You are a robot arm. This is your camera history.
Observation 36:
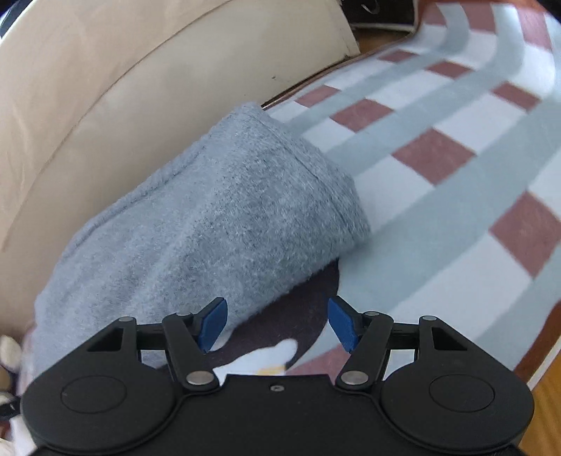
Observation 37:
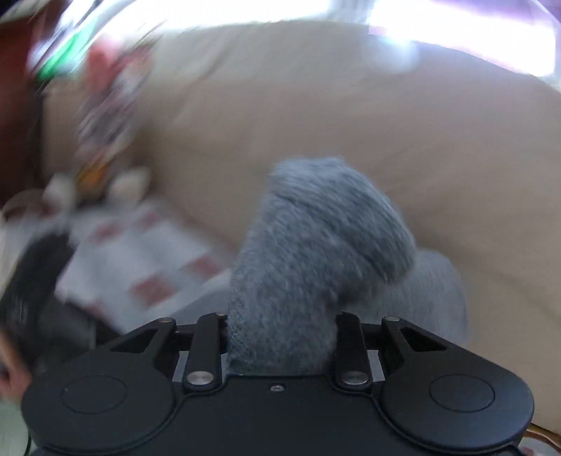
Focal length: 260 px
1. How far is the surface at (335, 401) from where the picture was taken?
Around 2.0in.
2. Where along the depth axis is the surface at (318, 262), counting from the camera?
Around 3.6in.
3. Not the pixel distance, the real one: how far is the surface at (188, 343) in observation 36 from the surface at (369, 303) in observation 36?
Around 5.7in.
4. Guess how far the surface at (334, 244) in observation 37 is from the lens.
Around 3.6in.
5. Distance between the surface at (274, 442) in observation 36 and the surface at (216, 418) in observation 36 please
Around 0.5in.
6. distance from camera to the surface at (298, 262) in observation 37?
Around 3.6in.
